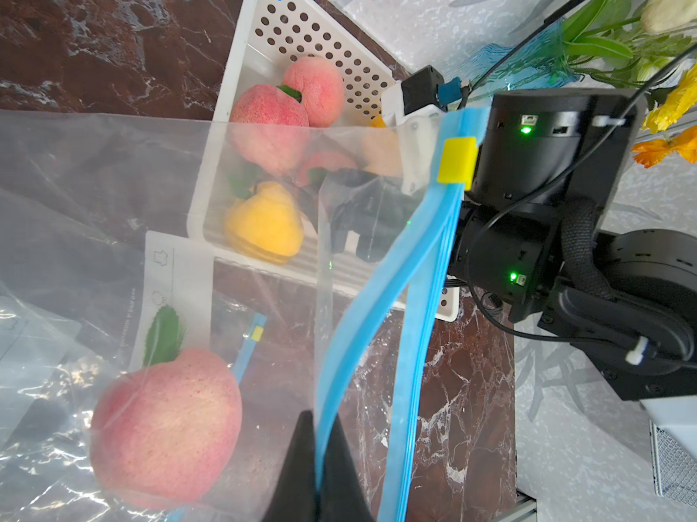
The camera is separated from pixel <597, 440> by 25.0 inches.
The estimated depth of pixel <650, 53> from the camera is 15.9 inches.
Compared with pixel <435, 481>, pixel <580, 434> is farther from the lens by 7.2 inches.
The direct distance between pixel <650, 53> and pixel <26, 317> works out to 27.3 inches.
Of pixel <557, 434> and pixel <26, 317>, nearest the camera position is pixel <26, 317>.
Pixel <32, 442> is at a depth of 6.8 inches.
